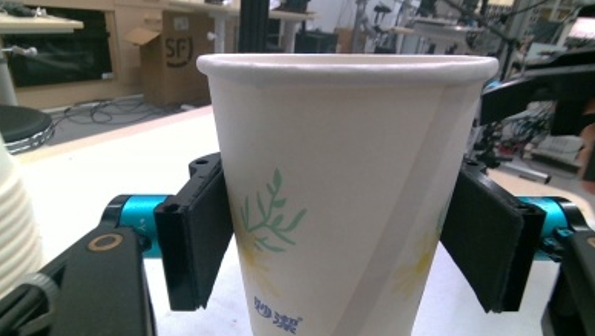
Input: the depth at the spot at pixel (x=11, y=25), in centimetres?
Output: 109.0 centimetres.
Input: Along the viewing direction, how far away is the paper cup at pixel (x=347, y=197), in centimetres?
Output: 6.4 centimetres.
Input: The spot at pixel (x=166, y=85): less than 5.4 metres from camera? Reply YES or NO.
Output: YES.
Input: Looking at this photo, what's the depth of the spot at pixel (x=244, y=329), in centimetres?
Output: 18.6 centimetres.
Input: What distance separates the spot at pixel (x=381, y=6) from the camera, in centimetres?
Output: 421.3 centimetres.
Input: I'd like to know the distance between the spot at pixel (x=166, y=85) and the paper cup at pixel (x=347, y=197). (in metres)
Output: 2.512 metres.
